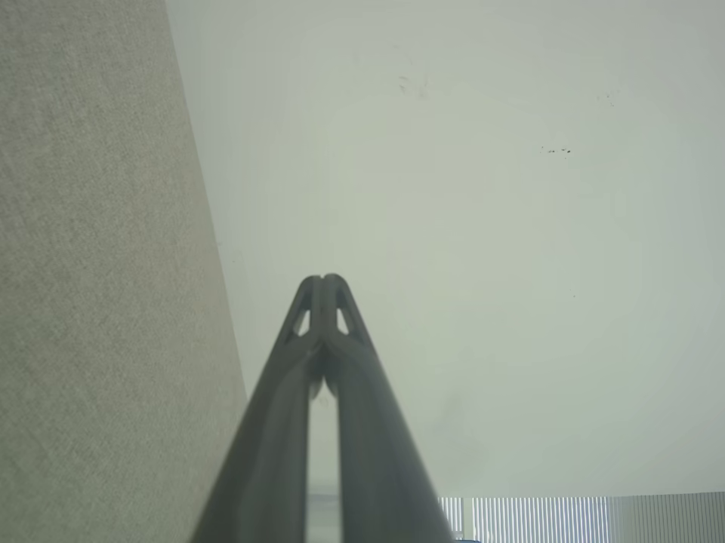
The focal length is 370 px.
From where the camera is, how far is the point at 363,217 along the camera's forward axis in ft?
1.985

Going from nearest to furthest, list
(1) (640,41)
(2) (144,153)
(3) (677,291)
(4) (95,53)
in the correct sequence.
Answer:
(4) (95,53) → (2) (144,153) → (1) (640,41) → (3) (677,291)

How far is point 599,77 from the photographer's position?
500 mm

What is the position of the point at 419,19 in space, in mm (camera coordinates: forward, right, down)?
(463, 73, -324)

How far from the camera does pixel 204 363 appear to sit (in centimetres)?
36.5

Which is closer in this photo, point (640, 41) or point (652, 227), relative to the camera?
point (640, 41)

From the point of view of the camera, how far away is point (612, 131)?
535 millimetres

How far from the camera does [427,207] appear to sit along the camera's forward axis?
0.594 m

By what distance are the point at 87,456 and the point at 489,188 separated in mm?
566

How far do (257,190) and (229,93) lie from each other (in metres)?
0.151

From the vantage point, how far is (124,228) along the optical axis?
0.746 ft

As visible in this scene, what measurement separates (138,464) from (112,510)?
0.031 metres

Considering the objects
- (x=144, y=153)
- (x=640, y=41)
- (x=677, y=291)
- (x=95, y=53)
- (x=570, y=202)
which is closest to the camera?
(x=95, y=53)

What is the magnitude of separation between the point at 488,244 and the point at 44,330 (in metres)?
0.589

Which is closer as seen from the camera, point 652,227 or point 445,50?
point 445,50

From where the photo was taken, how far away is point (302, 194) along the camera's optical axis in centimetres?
59.8

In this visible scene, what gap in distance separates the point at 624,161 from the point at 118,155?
2.109 feet

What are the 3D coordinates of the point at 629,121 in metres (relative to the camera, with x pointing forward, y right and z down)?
(0.529, 0.376, -0.212)

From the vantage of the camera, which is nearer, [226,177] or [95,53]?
[95,53]

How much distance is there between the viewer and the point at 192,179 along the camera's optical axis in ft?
1.132

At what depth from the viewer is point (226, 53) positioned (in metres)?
0.474

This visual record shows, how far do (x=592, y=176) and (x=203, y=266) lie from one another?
56.2 centimetres

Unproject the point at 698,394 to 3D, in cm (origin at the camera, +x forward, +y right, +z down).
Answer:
(80.2, 70.5, 25.8)
